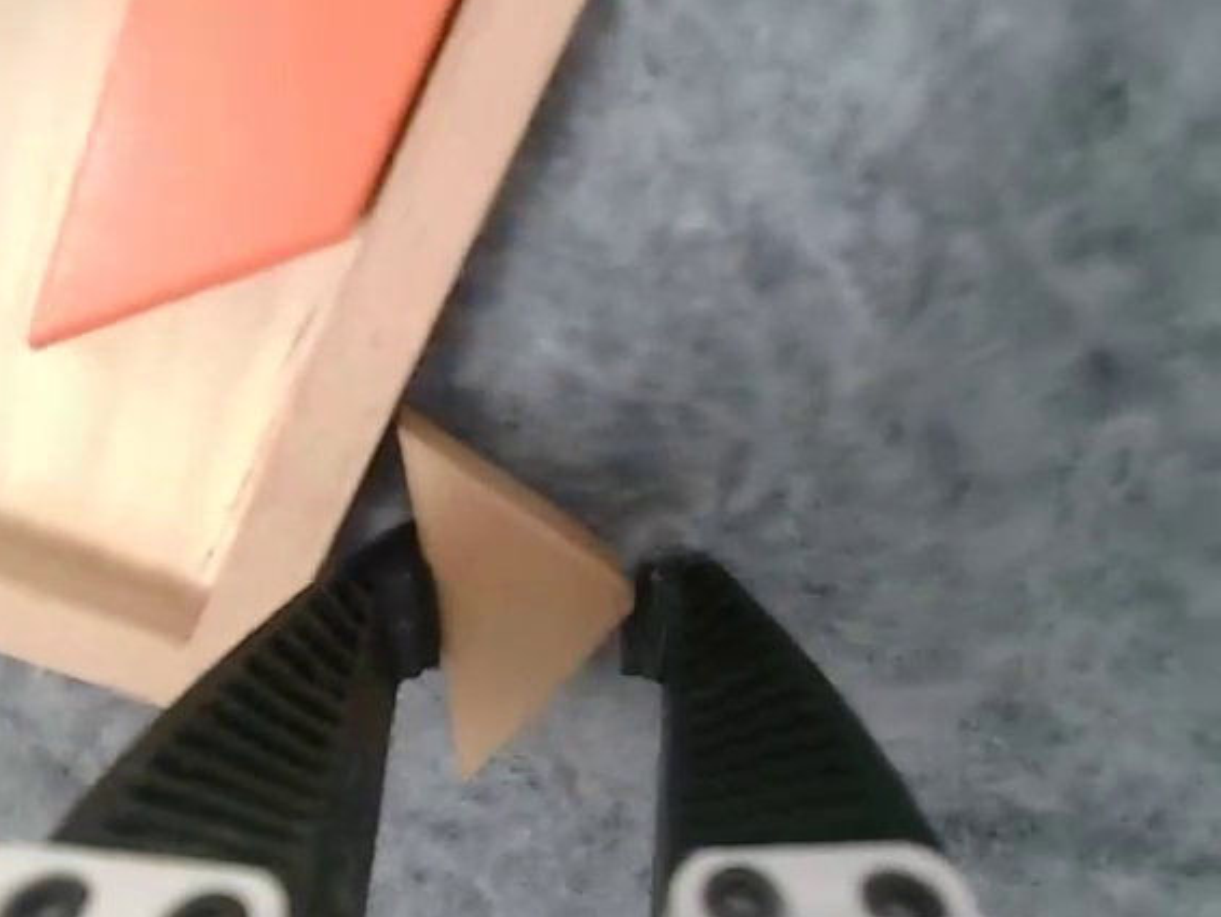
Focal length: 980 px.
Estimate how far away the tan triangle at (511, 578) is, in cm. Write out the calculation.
Physical size ~ 2.1 cm
Edges: (439, 592), (611, 560)
Size in pixels = sqrt((611 - 439)**2 + (592 - 560)**2) = 175 px
Distance = focal length * physical size / size in pixels = 980 * 2.1 / 175 = 11.8 cm
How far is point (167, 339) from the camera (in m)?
0.110
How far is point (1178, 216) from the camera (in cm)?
10.8
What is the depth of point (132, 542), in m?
0.119
